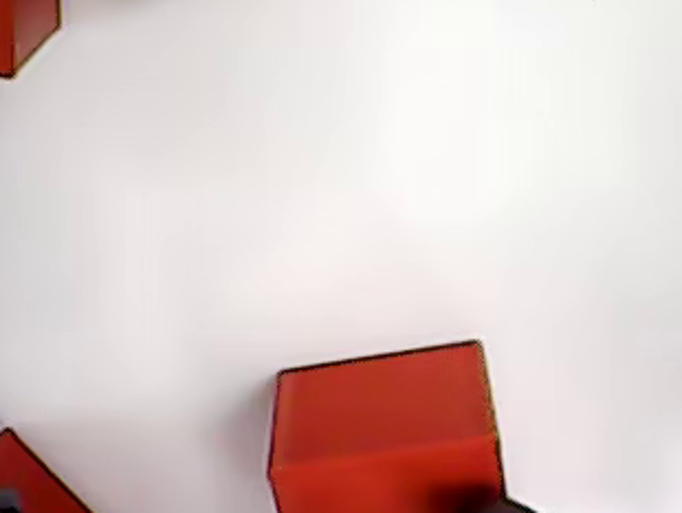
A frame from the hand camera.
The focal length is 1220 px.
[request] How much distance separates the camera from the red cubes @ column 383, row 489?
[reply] ~111 millimetres.
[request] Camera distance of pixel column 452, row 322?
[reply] ~127 millimetres.
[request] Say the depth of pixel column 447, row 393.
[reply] ~118 millimetres.
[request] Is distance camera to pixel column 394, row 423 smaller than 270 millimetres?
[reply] Yes.
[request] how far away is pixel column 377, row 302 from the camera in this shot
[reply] ~126 millimetres.
